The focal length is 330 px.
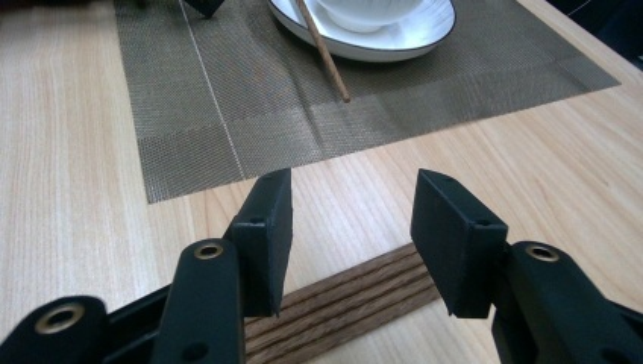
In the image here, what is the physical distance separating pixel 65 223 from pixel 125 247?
0.116ft

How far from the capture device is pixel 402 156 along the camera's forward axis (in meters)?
0.24

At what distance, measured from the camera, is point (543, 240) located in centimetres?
21.6

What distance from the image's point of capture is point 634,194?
25.3cm

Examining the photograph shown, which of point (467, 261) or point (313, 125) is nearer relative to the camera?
point (467, 261)

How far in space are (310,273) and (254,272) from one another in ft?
0.36

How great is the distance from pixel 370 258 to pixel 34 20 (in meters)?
0.32

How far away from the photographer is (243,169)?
0.691 ft

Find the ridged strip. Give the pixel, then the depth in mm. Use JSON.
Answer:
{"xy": [341, 302], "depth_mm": 169}

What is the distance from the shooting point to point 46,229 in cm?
17.1

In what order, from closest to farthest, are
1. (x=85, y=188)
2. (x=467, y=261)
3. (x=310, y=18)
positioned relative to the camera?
(x=467, y=261) → (x=85, y=188) → (x=310, y=18)

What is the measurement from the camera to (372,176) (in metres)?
0.22

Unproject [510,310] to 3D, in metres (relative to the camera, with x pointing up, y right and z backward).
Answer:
(-0.027, 0.040, -0.069)

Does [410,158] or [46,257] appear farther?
[410,158]

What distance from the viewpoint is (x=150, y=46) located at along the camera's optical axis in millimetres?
263

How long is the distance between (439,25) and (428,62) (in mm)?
38

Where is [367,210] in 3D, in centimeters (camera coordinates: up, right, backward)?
(-1.8, 3.0, -20.8)

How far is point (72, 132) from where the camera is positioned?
206 millimetres
